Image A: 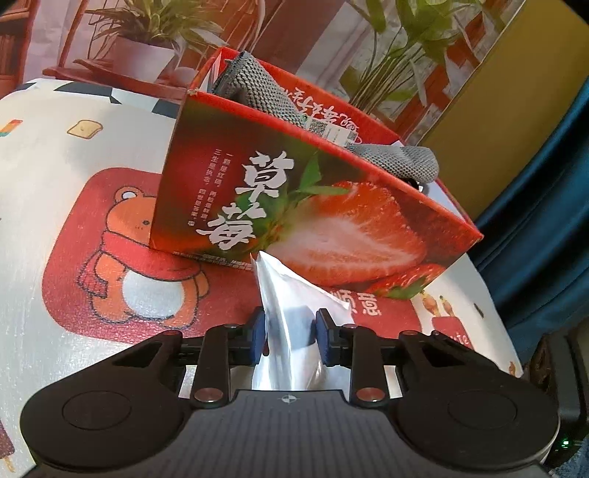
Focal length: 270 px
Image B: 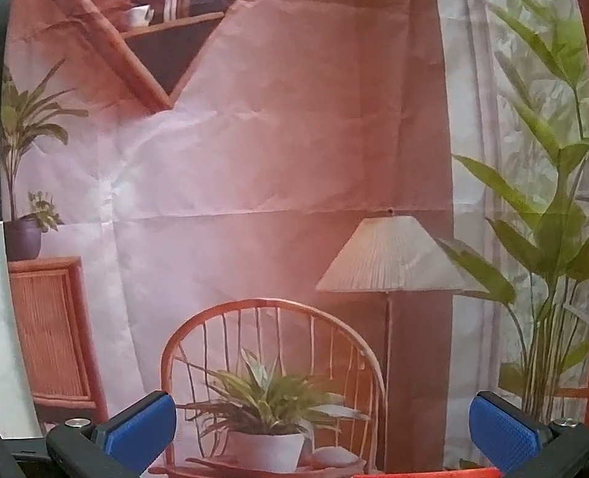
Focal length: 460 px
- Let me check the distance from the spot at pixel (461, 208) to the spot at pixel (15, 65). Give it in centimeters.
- I'd say 90.1 cm.
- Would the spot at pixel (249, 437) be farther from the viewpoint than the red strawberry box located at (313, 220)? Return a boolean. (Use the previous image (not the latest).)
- False
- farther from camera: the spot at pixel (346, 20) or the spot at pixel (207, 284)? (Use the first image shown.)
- The spot at pixel (346, 20), I'd say.
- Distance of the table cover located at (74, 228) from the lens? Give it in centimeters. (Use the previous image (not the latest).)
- 16.7 cm or so.
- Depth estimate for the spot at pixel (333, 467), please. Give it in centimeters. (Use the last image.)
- It's roughly 76.1 cm from the lens.
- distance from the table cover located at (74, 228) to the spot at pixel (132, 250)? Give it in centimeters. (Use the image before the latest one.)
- About 5.5 cm apart.
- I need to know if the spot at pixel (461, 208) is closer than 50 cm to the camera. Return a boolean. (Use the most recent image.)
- False
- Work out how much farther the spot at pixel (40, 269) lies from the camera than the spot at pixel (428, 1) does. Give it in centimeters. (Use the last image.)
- Around 11.9 cm deeper.
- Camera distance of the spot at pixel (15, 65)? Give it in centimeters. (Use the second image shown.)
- Roughly 76.5 cm.
